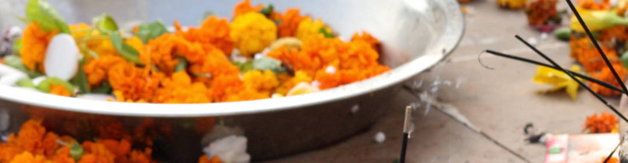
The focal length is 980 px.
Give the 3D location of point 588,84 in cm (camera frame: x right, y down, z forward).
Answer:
(62, 1, 217)

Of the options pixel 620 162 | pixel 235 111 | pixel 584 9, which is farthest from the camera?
pixel 584 9

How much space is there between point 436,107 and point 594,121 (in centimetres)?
40

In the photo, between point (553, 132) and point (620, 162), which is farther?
point (553, 132)

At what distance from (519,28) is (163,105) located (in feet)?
4.28

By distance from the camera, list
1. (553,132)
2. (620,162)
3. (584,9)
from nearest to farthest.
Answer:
(620,162) < (553,132) < (584,9)

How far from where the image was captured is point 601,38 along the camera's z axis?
2406 mm

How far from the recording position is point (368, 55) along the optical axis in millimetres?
2100

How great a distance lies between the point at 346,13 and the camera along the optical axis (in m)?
2.60

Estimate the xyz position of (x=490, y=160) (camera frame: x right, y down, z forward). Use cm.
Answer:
(36, 16, 196)

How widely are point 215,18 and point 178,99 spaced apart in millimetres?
391

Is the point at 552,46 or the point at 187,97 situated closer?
the point at 187,97

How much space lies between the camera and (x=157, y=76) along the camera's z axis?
6.59 ft

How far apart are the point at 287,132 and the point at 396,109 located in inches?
15.6

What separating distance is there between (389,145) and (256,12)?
664 mm

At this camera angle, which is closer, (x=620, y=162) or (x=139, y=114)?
(x=620, y=162)

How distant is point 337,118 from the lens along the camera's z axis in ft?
6.42

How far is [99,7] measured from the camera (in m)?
2.74

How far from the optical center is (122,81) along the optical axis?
200cm

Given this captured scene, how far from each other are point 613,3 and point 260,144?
115 cm

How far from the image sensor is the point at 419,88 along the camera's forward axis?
2.35 metres

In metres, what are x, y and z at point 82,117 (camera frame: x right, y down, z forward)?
(-0.42, 0.06, 1.83)

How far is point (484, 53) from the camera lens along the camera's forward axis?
8.64 feet
